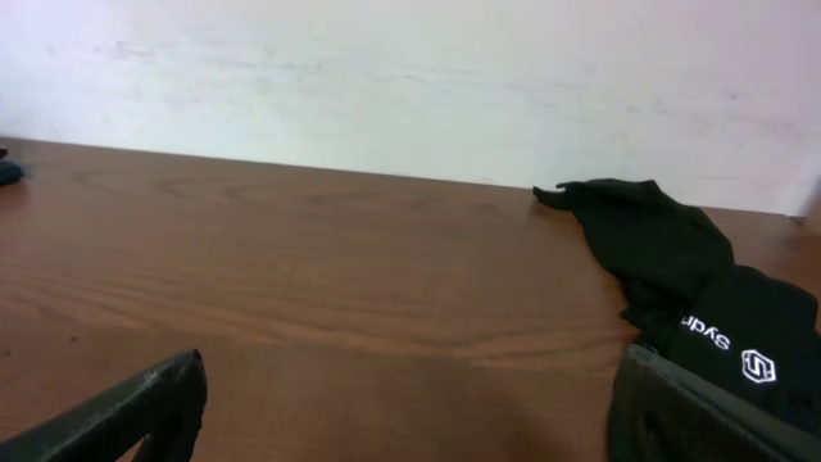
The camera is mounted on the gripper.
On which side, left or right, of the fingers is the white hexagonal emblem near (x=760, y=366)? right
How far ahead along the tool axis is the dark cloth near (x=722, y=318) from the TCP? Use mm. 181 mm
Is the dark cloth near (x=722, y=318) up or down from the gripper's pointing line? down
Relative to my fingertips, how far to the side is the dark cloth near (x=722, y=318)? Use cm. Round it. right 23 cm
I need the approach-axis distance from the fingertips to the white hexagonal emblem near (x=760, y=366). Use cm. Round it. 15 cm
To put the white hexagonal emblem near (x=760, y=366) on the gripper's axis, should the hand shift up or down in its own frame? down
